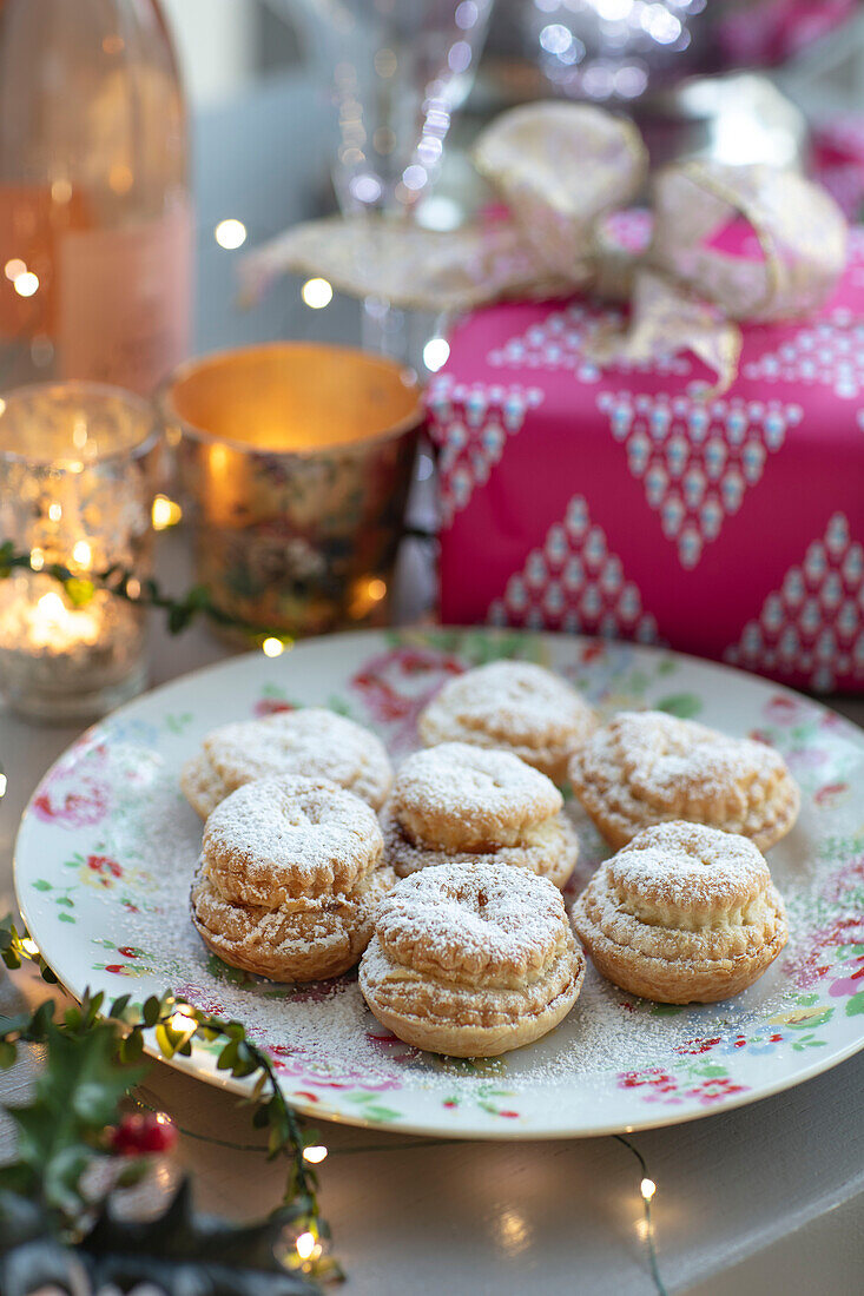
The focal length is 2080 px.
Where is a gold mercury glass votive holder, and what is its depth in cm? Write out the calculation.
Position in the image: (296, 480)
Edges: (281, 342), (311, 633)
Apparent size = sqrt((311 - 281)^2 + (633 - 342)^2) = 293 px
Actual size: about 10.0 cm
Depth = focal length * actual size / apparent size = 2080 * 10.0 / 293 = 71.0 cm
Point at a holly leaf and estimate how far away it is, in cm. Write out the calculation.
Position in the image: (72, 1110)
Edges: (46, 1201), (98, 1024)
Apparent size = sqrt((98 - 46)^2 + (1201 - 1024)^2) = 184 px
Actual size: about 4.2 cm
Depth = focal length * actual size / apparent size = 2080 * 4.2 / 184 = 47.5 cm
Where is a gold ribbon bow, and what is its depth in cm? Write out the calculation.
Position in the image: (576, 243)
Edges: (255, 253), (841, 248)
Apparent size = sqrt((841 - 255)^2 + (253 - 248)^2) = 586 px
Actual size: about 20.5 cm
Depth = focal length * actual size / apparent size = 2080 * 20.5 / 586 = 72.8 cm
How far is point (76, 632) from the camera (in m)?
0.673
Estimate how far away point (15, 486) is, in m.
0.649
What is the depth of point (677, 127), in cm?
90.7
